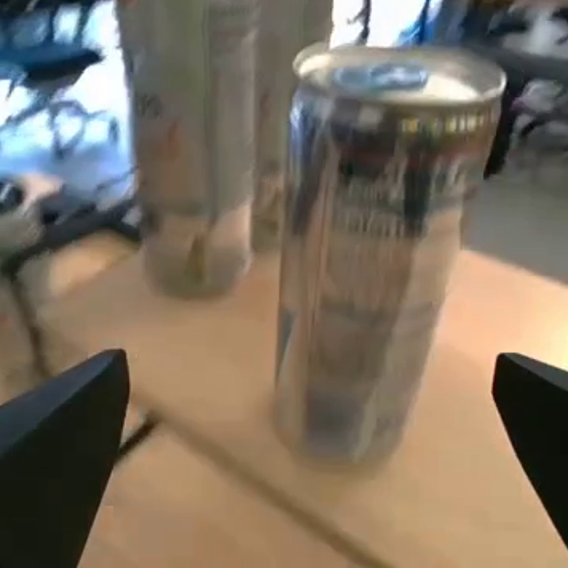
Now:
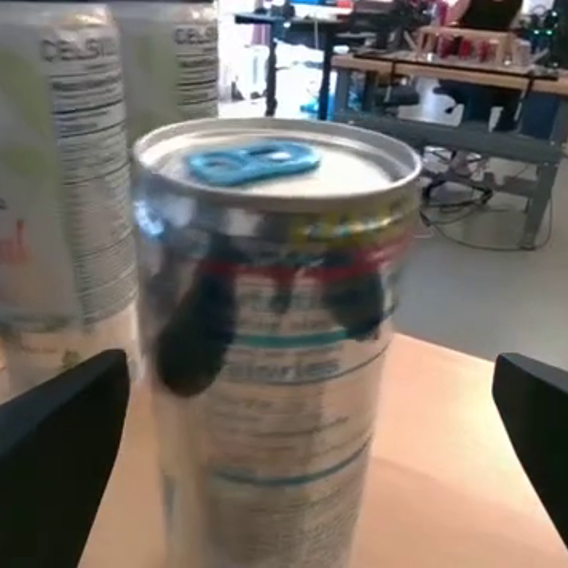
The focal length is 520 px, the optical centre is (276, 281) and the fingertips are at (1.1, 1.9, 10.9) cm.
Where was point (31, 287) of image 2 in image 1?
[175, 181]
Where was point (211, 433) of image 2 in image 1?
[327, 274]
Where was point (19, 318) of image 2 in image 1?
[163, 207]
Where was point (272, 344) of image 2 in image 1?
[384, 212]
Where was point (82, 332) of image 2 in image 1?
[208, 222]
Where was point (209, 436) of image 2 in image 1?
[325, 277]
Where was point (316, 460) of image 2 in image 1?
[403, 305]
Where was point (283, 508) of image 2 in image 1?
[375, 339]
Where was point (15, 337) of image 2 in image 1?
[156, 223]
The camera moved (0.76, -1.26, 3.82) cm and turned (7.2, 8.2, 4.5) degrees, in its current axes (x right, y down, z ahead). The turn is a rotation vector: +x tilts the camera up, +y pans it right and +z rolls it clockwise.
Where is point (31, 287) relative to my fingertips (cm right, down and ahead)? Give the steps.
Match in image 1: (175, 181)
Lens distortion: small
Without the rotation = (175, 181) rotated by (-7.2, -8.2, -4.5) degrees = (92, 256)
Parallax in x = 92 - 31 = 61 px
Pixels from centre = 92 - 276 = -184 px
Depth = (focal length * move right - pixels from centre * move ahead) / parallax = (520 * 0.76 - (-184) * 3.82) / 61 = (395.2 - (-702.88)) / 61 = 1098.08 / 61 = 18.0 cm
Right of the camera = (x - centre x) * depth / focal length = (31 - 276) * 18.0 / 520 = -8.5 cm
Down from the camera = (y - centre y) * depth / focal length = (287 - 281) * 18.0 / 520 = 0.2 cm
Offset = (right, down, depth) - fingertips = (-8.5, 0.2, 18.0) - (1.1, 1.9, 10.9) = (-9.6, -1.7, 7.1) cm
Between the fingers? no
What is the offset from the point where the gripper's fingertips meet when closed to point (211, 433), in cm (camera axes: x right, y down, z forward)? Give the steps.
Match in image 1: (327, 274)
Lens distortion: small
Without the rotation = (327, 274) rotated by (-7.2, -8.2, -4.5) degrees = (254, 338)
Parallax in y = 338 - 433 = -95 px
Pixels from centre = 338 - 281 = 57 px
Depth = (focal length * move down - pixels from centre * move ahead) / parallax = (520 * (-1.26) - 57 * 3.82) / (-95) = (-655.2 - 217.74) / (-95) = -872.94 / (-95) = 9.2 cm
Right of the camera = (x - centre x) * depth / focal length = (211 - 276) * 9.2 / 520 = -1.1 cm
Down from the camera = (y - centre y) * depth / focal length = (433 - 281) * 9.2 / 520 = 2.7 cm
Offset = (right, down, depth) - fingertips = (-1.1, 2.7, 9.2) - (1.1, 1.9, 10.9) = (-2.2, 0.8, -1.7) cm
Between the fingers? maybe
